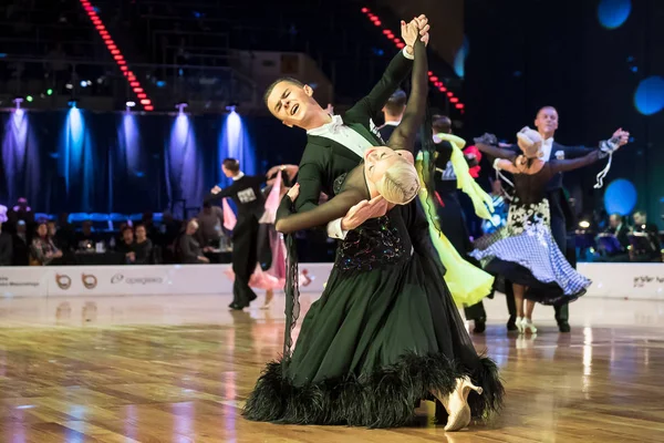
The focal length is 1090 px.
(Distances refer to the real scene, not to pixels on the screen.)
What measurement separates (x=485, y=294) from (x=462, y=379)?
351cm

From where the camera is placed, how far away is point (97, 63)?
14.9 m

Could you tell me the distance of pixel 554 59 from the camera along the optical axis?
49.1 feet

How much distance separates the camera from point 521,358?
19.8 ft

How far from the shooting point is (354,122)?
4.02 meters

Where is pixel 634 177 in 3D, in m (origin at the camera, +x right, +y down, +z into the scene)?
(3.74, -0.54, 13.52)

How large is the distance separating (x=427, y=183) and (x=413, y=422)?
3.31ft

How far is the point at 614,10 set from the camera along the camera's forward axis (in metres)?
14.1

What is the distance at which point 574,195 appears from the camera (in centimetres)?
1422

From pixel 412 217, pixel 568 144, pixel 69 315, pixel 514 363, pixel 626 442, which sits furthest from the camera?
pixel 568 144

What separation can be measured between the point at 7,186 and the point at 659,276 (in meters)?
8.57

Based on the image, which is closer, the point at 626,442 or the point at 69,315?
the point at 626,442

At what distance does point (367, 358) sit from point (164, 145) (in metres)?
12.5

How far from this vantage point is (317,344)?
12.4 feet

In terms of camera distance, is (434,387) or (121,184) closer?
(434,387)

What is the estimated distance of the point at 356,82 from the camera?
1675 centimetres

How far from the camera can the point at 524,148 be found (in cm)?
785

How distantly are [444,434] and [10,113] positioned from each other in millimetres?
12320

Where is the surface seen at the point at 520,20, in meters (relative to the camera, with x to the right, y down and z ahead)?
(2.69, -2.86, 15.59)

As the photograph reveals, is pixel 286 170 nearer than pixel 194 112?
Yes

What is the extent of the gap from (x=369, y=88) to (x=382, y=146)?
13.1 m

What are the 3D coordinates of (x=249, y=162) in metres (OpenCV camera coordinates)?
(-1.22, -0.88, 16.25)

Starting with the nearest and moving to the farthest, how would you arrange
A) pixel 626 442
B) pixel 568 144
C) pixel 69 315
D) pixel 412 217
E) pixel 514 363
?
pixel 626 442, pixel 412 217, pixel 514 363, pixel 69 315, pixel 568 144
